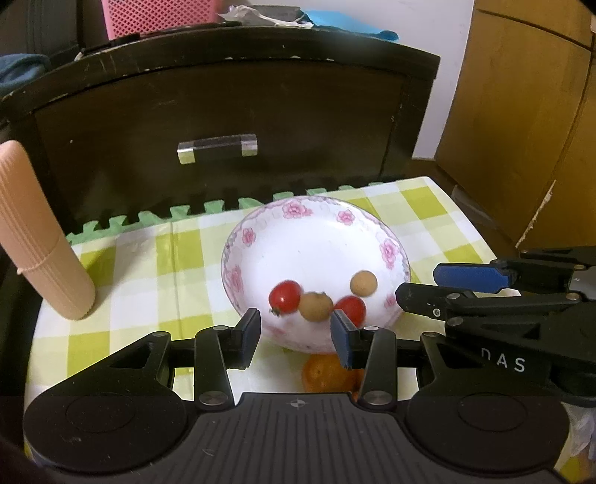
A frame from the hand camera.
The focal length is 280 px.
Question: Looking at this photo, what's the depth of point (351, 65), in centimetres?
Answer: Close to 26.1 centimetres.

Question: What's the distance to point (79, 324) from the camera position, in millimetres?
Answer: Around 222 millimetres.

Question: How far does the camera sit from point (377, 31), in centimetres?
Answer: It's 34.8 centimetres away.

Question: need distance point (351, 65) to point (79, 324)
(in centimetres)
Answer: approx 41.3 centimetres

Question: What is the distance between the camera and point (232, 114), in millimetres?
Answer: The camera is 278 millimetres from point (232, 114).

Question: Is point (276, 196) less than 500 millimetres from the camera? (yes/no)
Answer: Yes.

